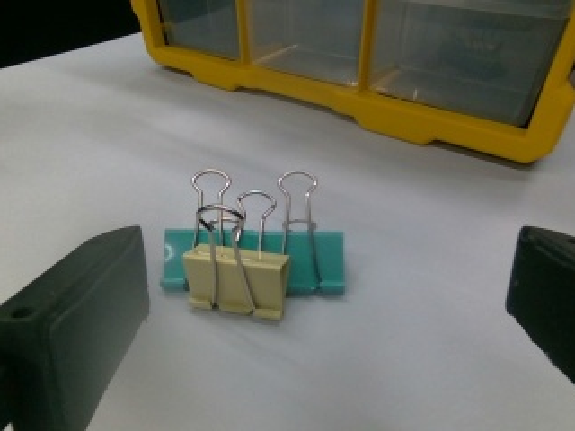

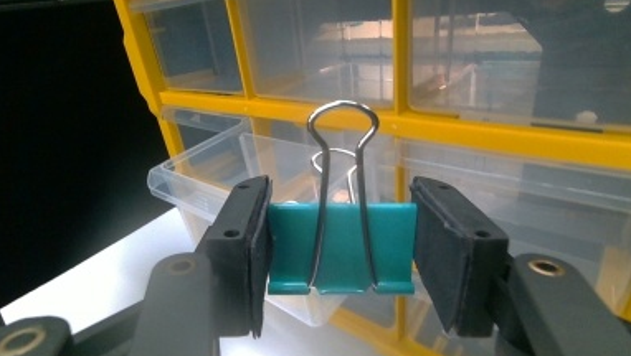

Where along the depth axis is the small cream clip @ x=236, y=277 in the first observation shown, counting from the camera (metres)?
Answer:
0.16
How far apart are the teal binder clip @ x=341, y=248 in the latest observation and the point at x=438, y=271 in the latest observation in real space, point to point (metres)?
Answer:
0.02
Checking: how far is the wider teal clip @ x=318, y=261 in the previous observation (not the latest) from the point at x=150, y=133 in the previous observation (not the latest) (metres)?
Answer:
0.20
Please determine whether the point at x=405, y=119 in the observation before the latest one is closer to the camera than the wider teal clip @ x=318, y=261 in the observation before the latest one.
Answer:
no
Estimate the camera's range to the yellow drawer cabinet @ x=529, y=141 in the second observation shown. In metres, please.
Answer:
0.17
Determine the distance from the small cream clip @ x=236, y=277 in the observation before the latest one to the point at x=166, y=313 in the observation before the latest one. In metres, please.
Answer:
0.04
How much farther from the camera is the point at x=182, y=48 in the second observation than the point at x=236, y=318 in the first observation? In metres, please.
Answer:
0.14
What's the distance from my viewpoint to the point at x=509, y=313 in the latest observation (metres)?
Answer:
0.06
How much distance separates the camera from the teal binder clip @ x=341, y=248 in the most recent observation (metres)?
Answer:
0.09
